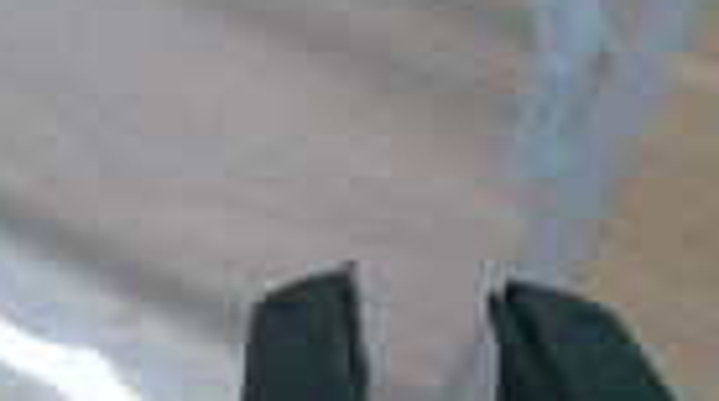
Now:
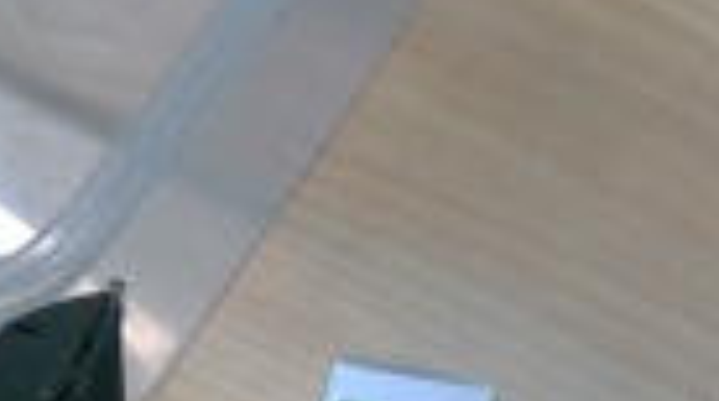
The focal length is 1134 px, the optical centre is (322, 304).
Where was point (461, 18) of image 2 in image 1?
[701, 164]
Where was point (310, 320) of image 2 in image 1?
out of view
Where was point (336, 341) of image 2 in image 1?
out of view
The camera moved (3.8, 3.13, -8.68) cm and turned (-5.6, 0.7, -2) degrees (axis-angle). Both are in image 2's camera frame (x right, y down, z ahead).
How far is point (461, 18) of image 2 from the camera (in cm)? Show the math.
Same point in image 1: (701, 164)
Lens distortion: small
Without the rotation = (701, 164) rotated by (5.6, -0.7, 2) degrees = (698, 64)
Parallax in x = 698 - 461 = 237 px
Pixels from centre = 698 - 322 = 376 px
Depth = (focal length * move right - pixels from centre * move ahead) / parallax = (1134 * 3.8 - 376 * (-8.68)) / 237 = (4309.2 - (-3263.68)) / 237 = 7572.88 / 237 = 32.0 cm
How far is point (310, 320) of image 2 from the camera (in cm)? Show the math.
Same point in image 1: out of view, so can't triangulate
Depth: about 28.7 cm
